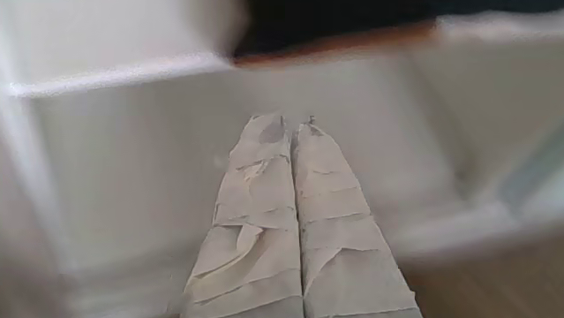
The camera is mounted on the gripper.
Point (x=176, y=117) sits 39.5 inches from the camera.
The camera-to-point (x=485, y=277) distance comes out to 41.0 inches.
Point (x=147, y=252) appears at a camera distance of 35.2 inches.
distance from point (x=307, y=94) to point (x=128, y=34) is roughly 23.2 inches
